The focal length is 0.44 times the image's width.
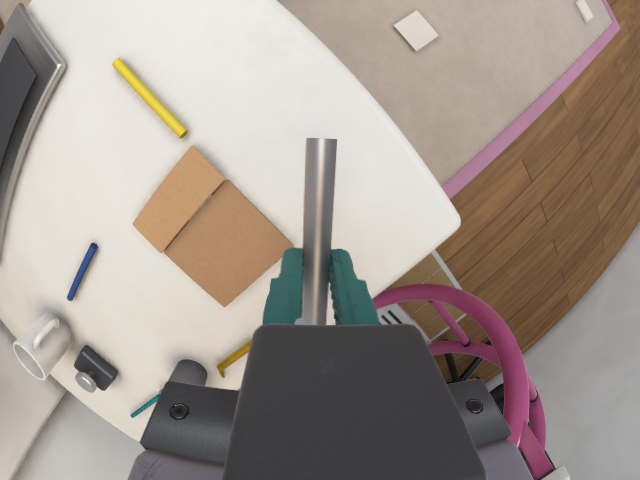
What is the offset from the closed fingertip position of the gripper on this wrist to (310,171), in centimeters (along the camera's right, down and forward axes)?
(-0.2, -4.7, -3.0)

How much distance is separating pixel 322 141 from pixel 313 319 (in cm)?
10.3

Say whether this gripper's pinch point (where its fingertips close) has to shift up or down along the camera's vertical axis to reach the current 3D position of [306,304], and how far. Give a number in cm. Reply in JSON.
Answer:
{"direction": "down", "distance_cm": 2.6}

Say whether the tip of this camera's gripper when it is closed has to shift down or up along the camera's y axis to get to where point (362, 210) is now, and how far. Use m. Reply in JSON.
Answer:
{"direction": "up", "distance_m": 0.043}

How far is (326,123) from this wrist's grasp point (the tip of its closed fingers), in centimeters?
15.4

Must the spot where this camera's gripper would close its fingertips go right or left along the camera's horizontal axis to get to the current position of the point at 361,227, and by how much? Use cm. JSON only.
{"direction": "right", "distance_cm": 4.6}

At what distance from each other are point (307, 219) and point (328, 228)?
12 millimetres

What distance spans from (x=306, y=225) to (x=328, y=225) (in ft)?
0.038

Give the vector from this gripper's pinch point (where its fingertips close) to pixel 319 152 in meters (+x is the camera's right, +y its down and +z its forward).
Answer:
(0.002, -0.055, -0.035)

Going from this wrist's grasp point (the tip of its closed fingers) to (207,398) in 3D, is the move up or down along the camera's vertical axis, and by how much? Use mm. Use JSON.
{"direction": "down", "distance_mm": 23}

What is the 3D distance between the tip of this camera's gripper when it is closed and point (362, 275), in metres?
0.161

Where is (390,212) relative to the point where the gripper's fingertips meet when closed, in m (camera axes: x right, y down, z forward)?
(0.077, -0.042, 0.124)

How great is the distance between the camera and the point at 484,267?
119.3 cm

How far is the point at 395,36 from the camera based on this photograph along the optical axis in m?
0.816

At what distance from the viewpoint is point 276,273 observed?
12.32 inches

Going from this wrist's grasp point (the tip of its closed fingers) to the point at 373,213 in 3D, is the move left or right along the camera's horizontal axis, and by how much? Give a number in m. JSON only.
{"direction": "right", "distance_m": 0.058}

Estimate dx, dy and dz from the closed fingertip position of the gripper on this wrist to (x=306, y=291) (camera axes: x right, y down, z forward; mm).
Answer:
(-6, 18, -5)

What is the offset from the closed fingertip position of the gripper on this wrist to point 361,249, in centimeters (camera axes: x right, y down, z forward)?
(4.8, -0.2, 13.8)

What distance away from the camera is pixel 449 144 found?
97.0cm

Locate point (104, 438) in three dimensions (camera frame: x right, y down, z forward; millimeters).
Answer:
(-579, 533, 466)
